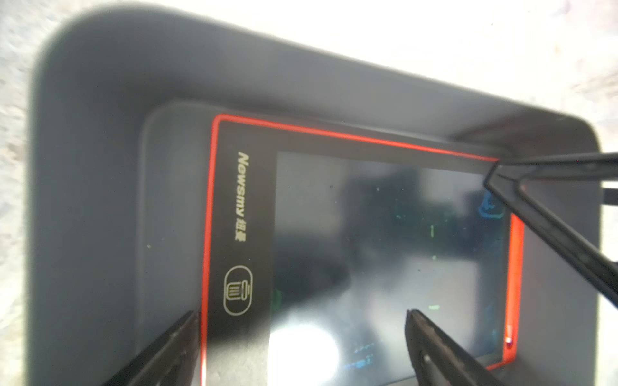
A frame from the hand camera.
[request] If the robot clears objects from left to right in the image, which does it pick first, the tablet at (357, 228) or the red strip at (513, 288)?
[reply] the tablet
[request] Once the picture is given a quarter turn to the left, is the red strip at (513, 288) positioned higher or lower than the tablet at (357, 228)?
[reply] higher
